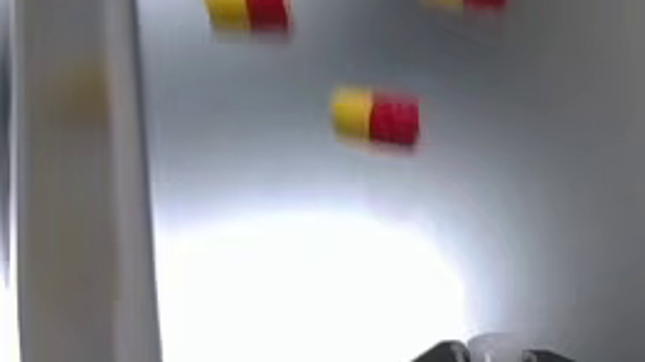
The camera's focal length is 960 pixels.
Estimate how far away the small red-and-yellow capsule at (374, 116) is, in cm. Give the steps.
Actual span ≈ 2.0 cm
Opposite edges: (329, 109), (419, 123)
Span in the image = sqrt((419 - 329)^2 + (123 - 109)^2) = 91 px
Distance = focal length * actual span / span in the image = 960 * 2.0 / 91 = 21.1 cm
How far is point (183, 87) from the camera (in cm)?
20.9
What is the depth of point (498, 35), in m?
0.219
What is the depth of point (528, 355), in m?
0.097
